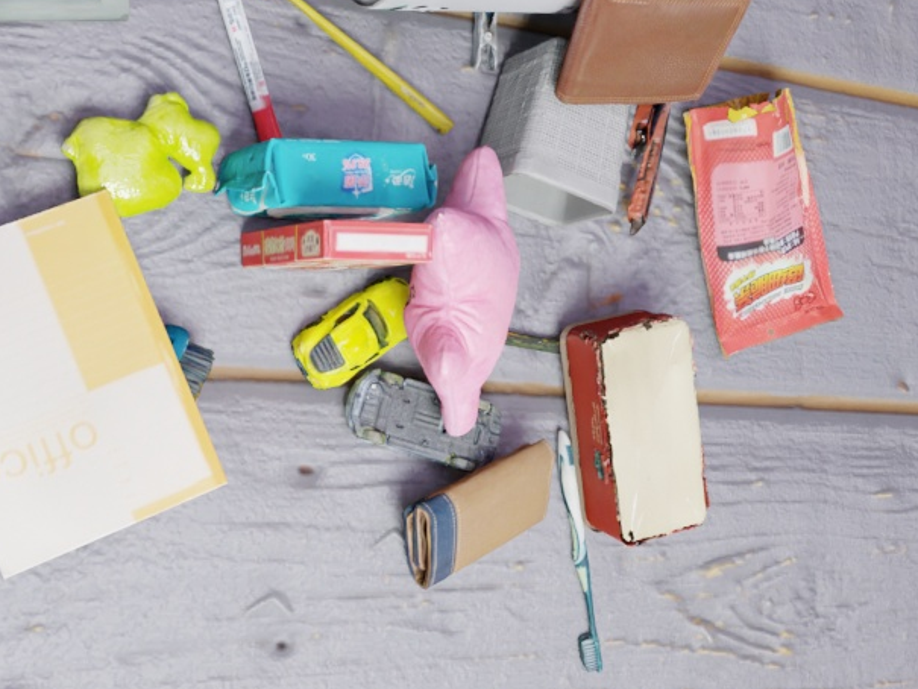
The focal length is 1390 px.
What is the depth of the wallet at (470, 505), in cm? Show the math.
Edges: (406, 554), (554, 473)
Physical size ≈ 12.2 cm
Size in pixels = sqrt((554 - 406)^2 + (554 - 473)^2) = 169 px
Distance from the camera = focal length * physical size / size in pixels = 1390 * 12.2 / 169 = 100.3 cm
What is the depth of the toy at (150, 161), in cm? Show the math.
Edges: (76, 181), (219, 133)
Physical size ≈ 10.1 cm
Size in pixels = sqrt((219 - 76)^2 + (181 - 133)^2) = 151 px
Distance from the camera = focal length * physical size / size in pixels = 1390 * 10.1 / 151 = 93.0 cm
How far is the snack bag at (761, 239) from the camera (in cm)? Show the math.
Edges: (730, 99), (784, 337)
Physical size ≈ 20.1 cm
Size in pixels = sqrt((784 - 730)^2 + (337 - 99)^2) = 244 px
Distance from the camera = focal length * physical size / size in pixels = 1390 * 20.1 / 244 = 114.5 cm
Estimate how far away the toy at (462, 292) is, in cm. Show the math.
Edges: (501, 167), (442, 420)
Physical size ≈ 17.8 cm
Size in pixels = sqrt((501 - 442)^2 + (420 - 167)^2) = 260 px
Distance from the camera = focal length * physical size / size in pixels = 1390 * 17.8 / 260 = 95.2 cm
